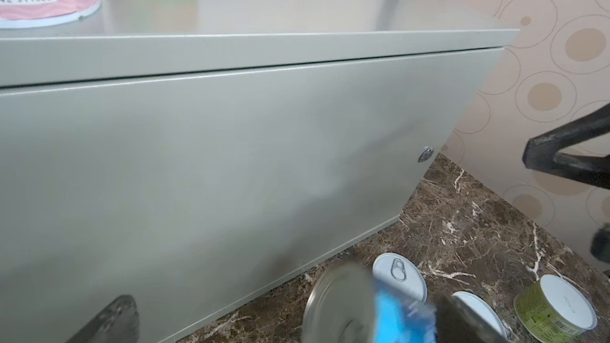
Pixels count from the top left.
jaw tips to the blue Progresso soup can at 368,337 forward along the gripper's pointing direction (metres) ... 0.063
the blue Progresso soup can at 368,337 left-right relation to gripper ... right
